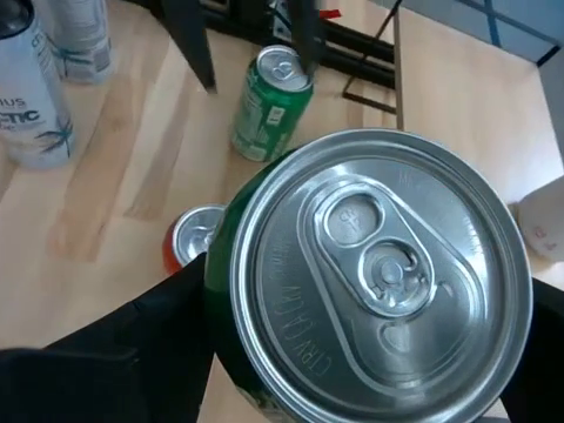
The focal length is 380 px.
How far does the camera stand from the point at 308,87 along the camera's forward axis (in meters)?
0.348

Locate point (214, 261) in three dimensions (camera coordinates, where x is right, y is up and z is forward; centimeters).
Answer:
(-1.2, -0.9, 7.0)

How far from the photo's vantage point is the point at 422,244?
64mm

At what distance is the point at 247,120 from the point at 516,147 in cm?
27.2

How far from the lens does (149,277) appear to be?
0.360 metres

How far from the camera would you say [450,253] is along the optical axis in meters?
0.065

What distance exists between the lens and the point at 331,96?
52.0 cm

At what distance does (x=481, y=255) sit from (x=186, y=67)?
470 millimetres

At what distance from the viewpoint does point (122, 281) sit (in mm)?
353

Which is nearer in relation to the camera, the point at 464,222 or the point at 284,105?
the point at 464,222

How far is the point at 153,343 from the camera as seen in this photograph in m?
0.066

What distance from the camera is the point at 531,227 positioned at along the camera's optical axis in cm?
29.8

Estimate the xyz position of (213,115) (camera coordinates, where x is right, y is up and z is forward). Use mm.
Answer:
(-79, 112, 454)

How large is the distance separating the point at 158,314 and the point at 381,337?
40mm

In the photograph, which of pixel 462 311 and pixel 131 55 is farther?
pixel 131 55

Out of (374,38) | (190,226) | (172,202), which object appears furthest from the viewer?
(374,38)

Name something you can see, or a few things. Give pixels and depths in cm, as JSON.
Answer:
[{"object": "green soda can", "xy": [226, 351], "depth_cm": 6.3}]

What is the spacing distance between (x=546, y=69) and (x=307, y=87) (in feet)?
9.099
